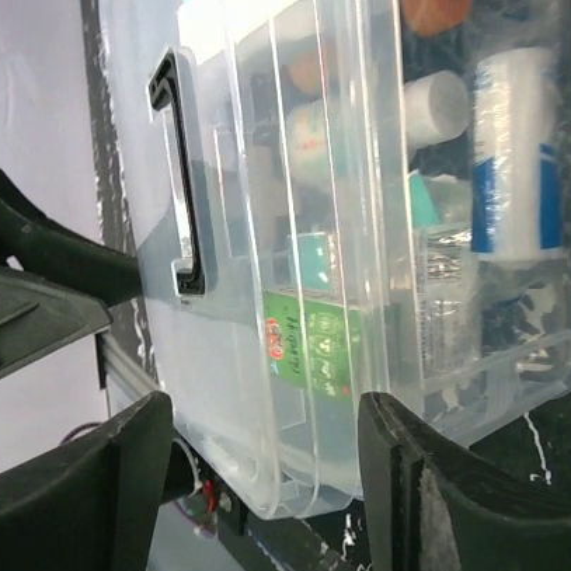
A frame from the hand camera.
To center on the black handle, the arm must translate left.
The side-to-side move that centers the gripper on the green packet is 2.0 centimeters right.
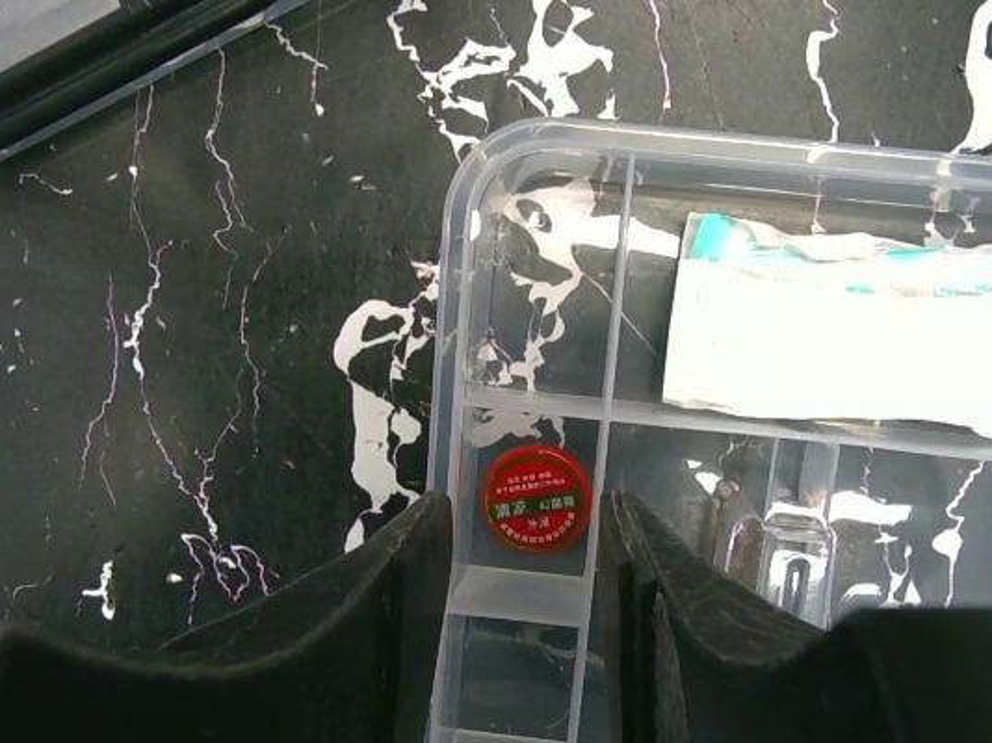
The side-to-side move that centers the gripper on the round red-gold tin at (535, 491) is 0.2 centimeters right.
